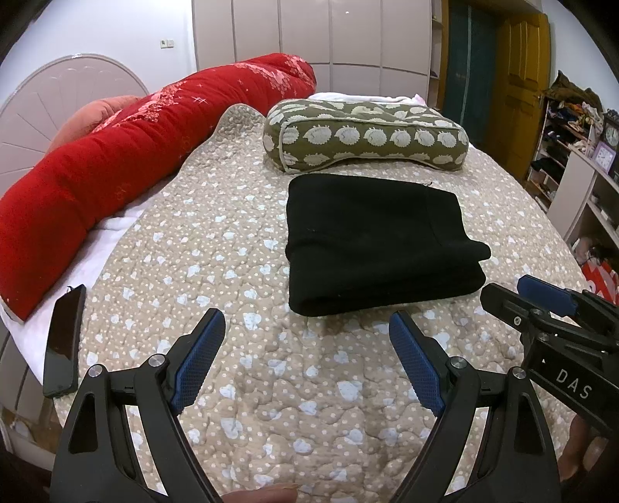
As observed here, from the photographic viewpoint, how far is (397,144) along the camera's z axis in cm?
37.6

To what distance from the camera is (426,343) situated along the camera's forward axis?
0.276 ft

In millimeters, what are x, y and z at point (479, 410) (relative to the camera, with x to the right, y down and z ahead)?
(144, 130, 124)

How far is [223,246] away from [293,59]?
4.169 ft

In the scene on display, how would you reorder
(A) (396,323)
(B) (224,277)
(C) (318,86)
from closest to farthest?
1. (A) (396,323)
2. (B) (224,277)
3. (C) (318,86)

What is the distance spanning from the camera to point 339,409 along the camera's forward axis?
0.146m

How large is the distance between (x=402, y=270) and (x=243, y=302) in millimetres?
144

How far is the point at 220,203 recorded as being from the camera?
0.352 metres

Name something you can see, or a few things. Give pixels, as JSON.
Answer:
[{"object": "long red bolster", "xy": [96, 174]}, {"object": "dark phone", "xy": [64, 341]}]

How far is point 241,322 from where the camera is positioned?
20.2cm

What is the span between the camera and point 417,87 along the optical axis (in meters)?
1.558

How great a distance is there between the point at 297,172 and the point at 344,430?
39.3 cm

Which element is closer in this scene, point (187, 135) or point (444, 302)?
point (444, 302)

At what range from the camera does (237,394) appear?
15.4cm

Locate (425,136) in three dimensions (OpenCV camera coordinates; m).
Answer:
(0.223, -0.217, 0.366)

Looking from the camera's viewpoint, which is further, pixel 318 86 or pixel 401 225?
pixel 318 86

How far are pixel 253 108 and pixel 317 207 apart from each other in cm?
56.0

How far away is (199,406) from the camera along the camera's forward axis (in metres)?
0.143
